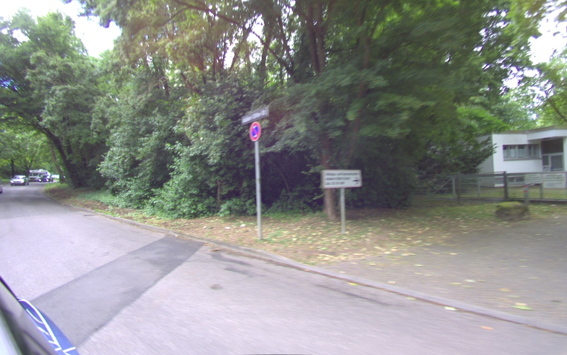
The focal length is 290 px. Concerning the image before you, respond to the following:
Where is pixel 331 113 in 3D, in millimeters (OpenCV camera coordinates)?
(1250, -1474, 7065)

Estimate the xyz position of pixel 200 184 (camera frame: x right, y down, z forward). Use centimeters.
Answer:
(-286, 27, 1067)

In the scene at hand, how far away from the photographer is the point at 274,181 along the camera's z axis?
1292 centimetres

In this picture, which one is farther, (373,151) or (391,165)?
(391,165)

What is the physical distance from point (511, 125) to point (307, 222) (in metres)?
10.2

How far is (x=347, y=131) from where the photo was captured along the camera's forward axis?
738cm

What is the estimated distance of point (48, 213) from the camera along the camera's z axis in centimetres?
1482

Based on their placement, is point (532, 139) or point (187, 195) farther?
point (532, 139)

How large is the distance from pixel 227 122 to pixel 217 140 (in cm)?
86

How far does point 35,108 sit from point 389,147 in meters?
24.8

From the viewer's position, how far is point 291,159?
1239 cm

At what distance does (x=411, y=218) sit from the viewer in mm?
9268

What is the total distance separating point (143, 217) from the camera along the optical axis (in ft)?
39.2

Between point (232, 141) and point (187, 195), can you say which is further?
point (187, 195)

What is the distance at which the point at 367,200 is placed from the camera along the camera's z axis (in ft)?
35.8

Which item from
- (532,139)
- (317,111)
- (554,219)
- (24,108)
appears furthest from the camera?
(532,139)

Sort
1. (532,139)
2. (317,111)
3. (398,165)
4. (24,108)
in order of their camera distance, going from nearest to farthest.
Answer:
(317,111) < (398,165) < (24,108) < (532,139)

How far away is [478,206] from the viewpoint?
11417mm

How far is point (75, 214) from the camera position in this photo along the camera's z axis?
14.1 metres

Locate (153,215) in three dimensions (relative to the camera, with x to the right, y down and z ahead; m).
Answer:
(-5.16, 1.54, 12.09)

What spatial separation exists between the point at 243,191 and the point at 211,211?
1590mm

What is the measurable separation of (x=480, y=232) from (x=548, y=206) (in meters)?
6.06

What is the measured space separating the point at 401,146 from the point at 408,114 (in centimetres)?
555
